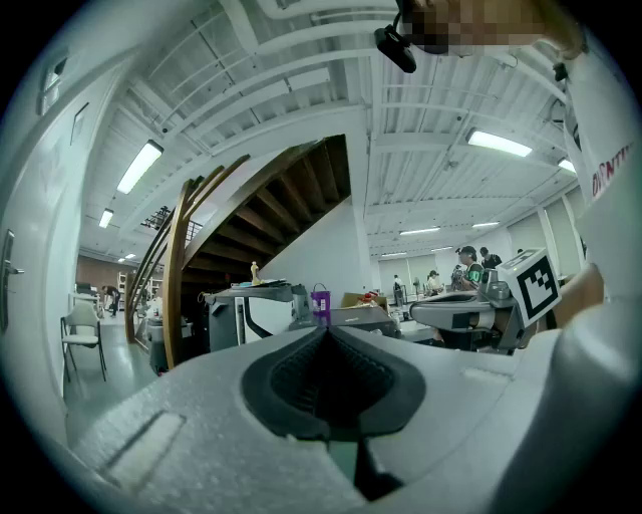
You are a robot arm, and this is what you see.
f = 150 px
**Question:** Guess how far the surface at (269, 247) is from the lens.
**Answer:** 2.28 m

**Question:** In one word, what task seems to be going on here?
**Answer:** Unclear

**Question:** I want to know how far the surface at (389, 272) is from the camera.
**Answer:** 4.20 m

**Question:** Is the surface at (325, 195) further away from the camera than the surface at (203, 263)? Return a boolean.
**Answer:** True

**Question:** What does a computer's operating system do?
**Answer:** It manages the computer's hardware and lets other programs run on it.

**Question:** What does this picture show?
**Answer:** It is a wide-angle view from a gripper camera of a bright indoor workspace with a wooden staircase, equipment and several people in the background.

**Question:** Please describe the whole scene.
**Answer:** A fisheye camera looks out over a pale gripper with a dark part in the middle, into a large room with a white ceiling and bright lights. A wooden staircase rises on the left, with a chair near the door. People and cluttered work surfaces are visible farther back, and a cube with a black-and-white marker is on the right.

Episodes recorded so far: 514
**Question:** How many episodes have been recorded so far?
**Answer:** So far, 514 episodes have been recorded.

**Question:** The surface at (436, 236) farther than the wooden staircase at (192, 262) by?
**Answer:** 2.42 m

